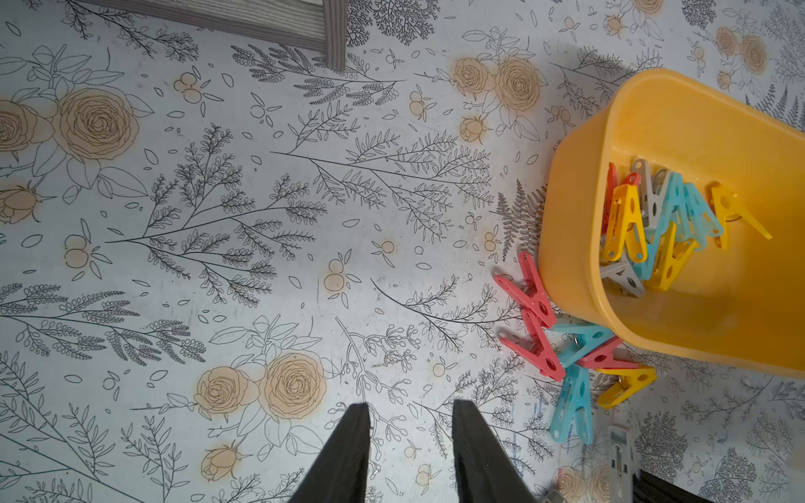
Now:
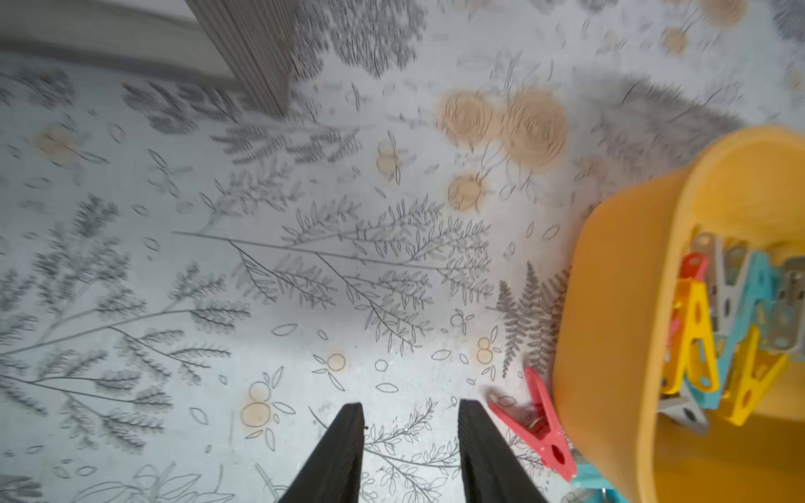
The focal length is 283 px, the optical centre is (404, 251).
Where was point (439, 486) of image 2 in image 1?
[462, 336]
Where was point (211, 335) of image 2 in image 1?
[300, 226]
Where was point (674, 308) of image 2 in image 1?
[617, 205]
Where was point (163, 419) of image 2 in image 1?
[270, 284]
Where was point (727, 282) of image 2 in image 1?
[654, 192]
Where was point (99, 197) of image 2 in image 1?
[219, 125]
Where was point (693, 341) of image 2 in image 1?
[630, 226]
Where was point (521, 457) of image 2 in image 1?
[518, 317]
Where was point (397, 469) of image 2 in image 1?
[433, 323]
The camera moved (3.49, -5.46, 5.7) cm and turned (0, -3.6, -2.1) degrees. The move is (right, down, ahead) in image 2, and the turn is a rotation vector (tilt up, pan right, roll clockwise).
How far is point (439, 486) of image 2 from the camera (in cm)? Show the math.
Same point in image 1: (462, 336)
Lens distortion: small, but non-square pixels can throw off triangulation
Depth ≈ 14.6 cm
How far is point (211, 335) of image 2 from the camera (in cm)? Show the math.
Same point in image 1: (300, 226)
Lens distortion: small
Without the rotation = (300, 226) rotated by (0, 3.6, 2.1) degrees = (321, 223)
Parallax in y = 223 - 335 = -112 px
Pixels from centre = 223 - 251 = -28 px
Depth = (focal length * move down - pixels from centre * move ahead) / parallax = (283 * (-5.46) - (-28) * 5.7) / (-112) = (-1545.18 - (-159.6)) / (-112) = -1385.58 / (-112) = 12.4 cm
